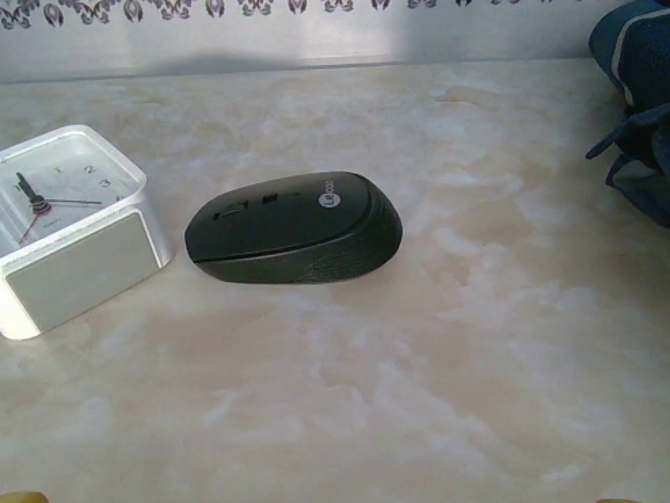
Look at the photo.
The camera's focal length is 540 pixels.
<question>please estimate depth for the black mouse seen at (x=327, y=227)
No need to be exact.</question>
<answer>23 centimeters</answer>
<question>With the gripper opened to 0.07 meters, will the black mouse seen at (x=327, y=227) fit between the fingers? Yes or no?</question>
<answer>Yes</answer>
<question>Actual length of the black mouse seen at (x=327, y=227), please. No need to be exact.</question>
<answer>9 centimeters</answer>
